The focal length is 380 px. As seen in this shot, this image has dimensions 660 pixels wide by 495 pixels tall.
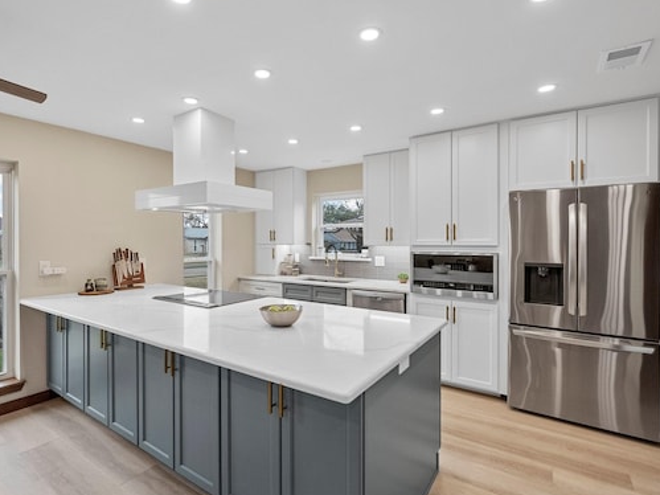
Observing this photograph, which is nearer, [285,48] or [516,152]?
[285,48]

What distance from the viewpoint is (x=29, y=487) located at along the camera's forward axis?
83.7 inches

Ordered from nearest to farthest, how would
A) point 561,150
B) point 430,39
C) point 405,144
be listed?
point 430,39 → point 561,150 → point 405,144

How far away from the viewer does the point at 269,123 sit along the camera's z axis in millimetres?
3266

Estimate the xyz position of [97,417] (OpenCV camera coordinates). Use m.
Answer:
(-1.67, 1.21, 2.64)

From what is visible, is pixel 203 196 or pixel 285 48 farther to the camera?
pixel 203 196

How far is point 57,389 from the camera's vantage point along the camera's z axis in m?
3.13

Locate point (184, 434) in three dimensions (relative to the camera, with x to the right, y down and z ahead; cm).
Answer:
(-80, 102, 204)

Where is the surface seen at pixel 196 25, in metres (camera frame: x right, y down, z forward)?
(-0.64, -1.06, 1.75)

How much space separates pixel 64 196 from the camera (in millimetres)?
3291

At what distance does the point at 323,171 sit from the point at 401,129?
196cm

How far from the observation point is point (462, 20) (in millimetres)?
1759

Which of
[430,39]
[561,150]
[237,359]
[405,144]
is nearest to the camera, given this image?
[237,359]

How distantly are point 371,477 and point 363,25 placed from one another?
6.51ft

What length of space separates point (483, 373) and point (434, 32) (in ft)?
9.30

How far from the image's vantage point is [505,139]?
330 cm

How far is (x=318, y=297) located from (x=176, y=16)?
321 centimetres

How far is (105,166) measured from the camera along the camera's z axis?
3.59m

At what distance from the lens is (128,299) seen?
10.3ft

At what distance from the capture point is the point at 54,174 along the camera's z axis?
3.22 metres

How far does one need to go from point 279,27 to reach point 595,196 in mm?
2544

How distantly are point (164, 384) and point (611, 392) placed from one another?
10.1ft
